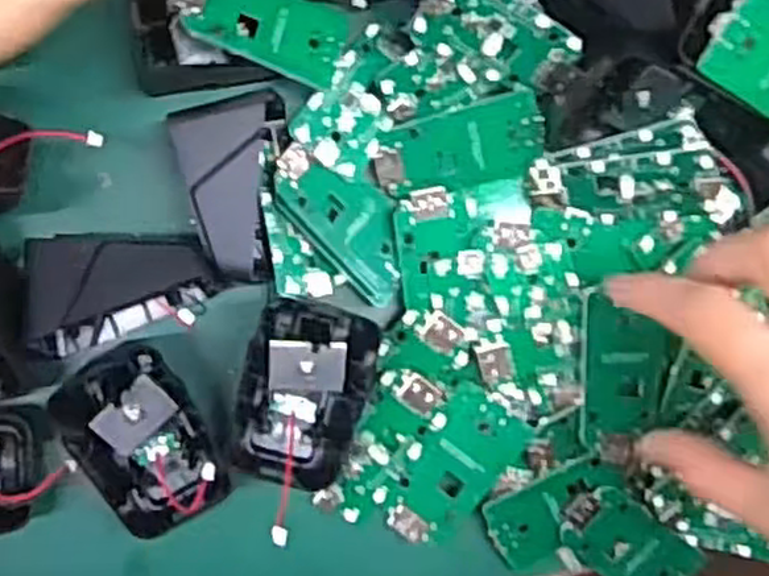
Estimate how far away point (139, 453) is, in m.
0.322
